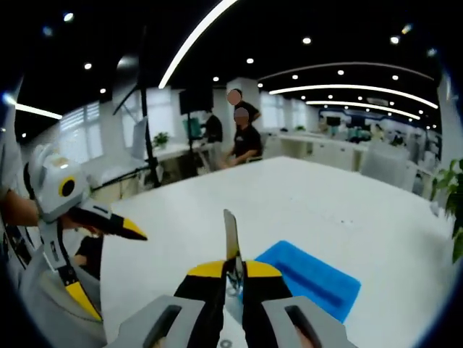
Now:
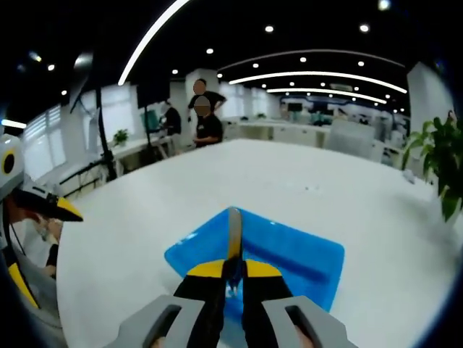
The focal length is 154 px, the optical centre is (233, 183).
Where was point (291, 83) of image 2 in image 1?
[330, 96]
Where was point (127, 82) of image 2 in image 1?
[168, 85]
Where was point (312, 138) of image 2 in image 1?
[349, 158]
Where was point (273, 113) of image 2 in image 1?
[312, 126]
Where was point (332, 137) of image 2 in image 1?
[369, 158]
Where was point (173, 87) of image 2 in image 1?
[215, 94]
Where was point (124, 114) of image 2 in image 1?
[165, 117]
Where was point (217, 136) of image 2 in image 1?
[256, 149]
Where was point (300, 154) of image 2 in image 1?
[338, 181]
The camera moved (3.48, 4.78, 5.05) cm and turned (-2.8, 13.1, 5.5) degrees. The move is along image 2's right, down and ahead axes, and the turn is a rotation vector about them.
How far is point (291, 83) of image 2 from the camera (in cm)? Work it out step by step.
Match in image 1: (330, 96)
Lens distortion: too large to triangulate
Estimated depth: about 426.6 cm
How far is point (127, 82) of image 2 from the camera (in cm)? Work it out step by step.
Match in image 1: (168, 85)
Lens distortion: too large to triangulate
Estimated depth: about 264.0 cm
